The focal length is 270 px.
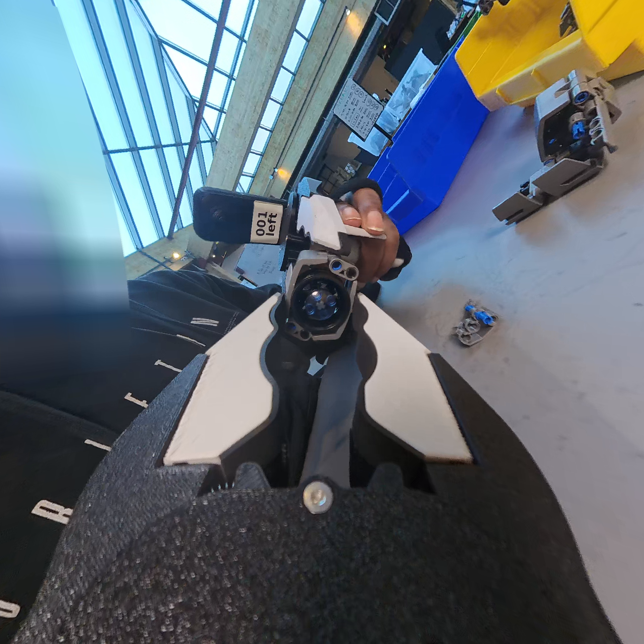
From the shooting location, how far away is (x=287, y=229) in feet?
0.766

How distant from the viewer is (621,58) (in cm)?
17.7

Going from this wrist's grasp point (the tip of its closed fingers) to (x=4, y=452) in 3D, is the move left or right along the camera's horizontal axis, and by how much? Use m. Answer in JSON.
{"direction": "left", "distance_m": 0.224}

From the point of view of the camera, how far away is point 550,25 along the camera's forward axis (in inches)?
11.32

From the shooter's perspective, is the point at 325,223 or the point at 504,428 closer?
the point at 504,428

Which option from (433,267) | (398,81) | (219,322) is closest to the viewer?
(433,267)

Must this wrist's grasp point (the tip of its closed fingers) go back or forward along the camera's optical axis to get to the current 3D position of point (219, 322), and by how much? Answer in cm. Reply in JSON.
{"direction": "forward", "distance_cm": 21.8}

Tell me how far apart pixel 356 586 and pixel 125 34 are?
21.412ft

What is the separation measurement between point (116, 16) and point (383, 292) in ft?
20.595

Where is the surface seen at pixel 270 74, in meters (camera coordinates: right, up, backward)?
(-0.788, 3.792, -4.136)

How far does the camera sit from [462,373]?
16.7cm

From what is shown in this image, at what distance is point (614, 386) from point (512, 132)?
34.1 cm

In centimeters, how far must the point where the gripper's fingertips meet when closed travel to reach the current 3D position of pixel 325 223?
4.2

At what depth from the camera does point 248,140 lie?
467.0 cm

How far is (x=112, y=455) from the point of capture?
0.204ft

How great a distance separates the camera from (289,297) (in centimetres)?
13.7

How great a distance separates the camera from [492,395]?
0.460 ft

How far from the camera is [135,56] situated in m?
4.221

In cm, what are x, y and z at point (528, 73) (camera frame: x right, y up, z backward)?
(17.1, 20.6, -22.4)

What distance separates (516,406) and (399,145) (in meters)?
0.365

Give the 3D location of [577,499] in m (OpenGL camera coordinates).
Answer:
(0.085, -0.059, -0.090)

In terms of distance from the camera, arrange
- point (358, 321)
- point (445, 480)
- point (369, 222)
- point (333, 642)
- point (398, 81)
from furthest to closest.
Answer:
1. point (398, 81)
2. point (369, 222)
3. point (358, 321)
4. point (445, 480)
5. point (333, 642)

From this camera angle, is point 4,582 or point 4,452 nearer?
point 4,582

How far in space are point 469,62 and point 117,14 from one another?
6.197 metres

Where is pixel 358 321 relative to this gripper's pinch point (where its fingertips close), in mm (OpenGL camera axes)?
(17, -14, 24)

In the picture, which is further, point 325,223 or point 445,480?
point 325,223

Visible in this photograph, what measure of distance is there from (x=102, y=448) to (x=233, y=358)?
20.8cm
